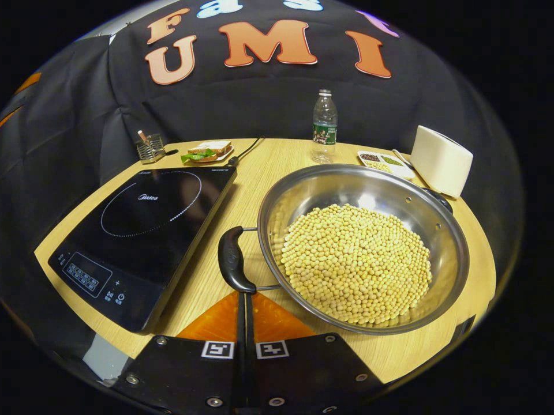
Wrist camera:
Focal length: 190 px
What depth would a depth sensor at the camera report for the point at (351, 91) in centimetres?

53.2 centimetres

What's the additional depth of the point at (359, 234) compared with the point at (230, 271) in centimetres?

11.3 centimetres

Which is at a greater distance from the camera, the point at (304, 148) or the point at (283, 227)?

The point at (304, 148)

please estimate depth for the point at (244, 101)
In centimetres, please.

62.2 centimetres

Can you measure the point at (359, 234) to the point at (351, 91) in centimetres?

63.6 centimetres

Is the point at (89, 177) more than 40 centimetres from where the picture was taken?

Yes

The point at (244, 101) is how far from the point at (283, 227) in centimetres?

65.2 centimetres

